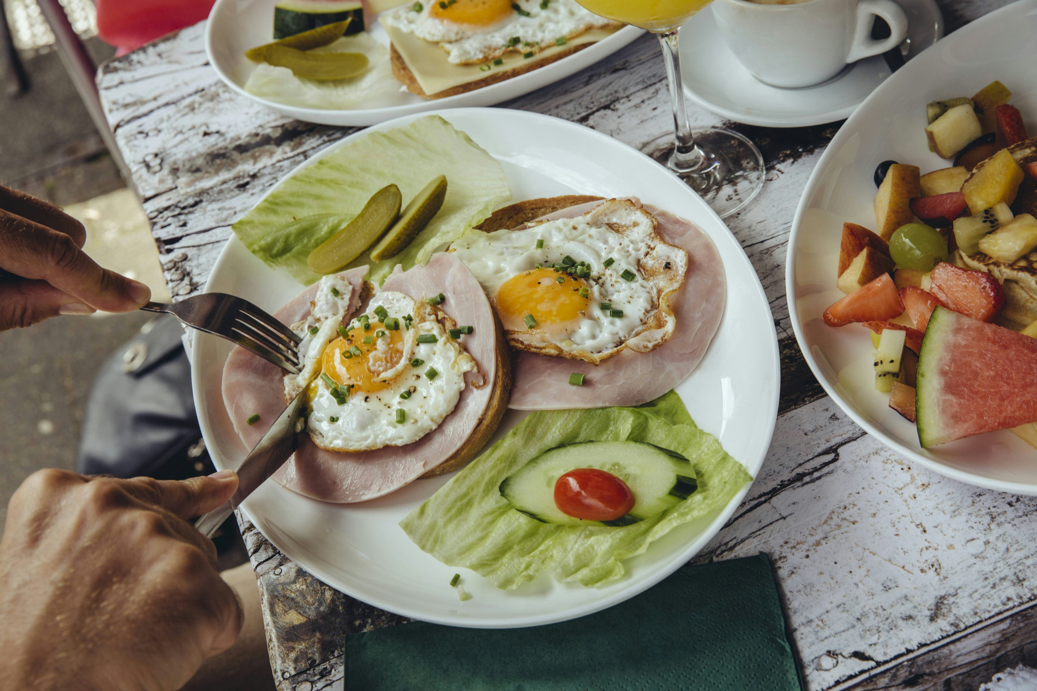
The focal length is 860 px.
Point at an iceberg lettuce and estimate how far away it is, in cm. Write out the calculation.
Pixel: (565, 549)
Endpoints: (416, 543), (730, 456)
Span in the image = sqrt((730 - 416)**2 + (543 - 456)**2) = 326 px
Real span ~ 14.5 cm
Depth = focal length * real span / span in the image = 860 * 14.5 / 326 = 38.3 cm
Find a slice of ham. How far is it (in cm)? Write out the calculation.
Pixel: (385, 460)
Endpoints: (275, 474), (493, 317)
Span in the image = sqrt((493 - 275)**2 + (474 - 317)**2) = 269 px
Real span ~ 13.0 cm
Depth = focal length * real span / span in the image = 860 * 13.0 / 269 = 41.6 cm
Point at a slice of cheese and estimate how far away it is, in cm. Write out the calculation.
Pixel: (456, 76)
Endpoints: (406, 63), (618, 28)
Span in the image = sqrt((618 - 406)**2 + (63 - 28)**2) = 215 px
Real span ~ 13.7 cm
Depth = focal length * real span / span in the image = 860 * 13.7 / 215 = 54.8 cm
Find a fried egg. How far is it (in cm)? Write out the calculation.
Pixel: (581, 282)
Endpoints: (450, 249), (680, 286)
Span in the image = sqrt((680 - 450)**2 + (286 - 249)**2) = 233 px
Real span ~ 11.8 cm
Depth = focal length * real span / span in the image = 860 * 11.8 / 233 = 43.6 cm
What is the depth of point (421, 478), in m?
0.409
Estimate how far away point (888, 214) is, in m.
0.392
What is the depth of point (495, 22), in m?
0.562
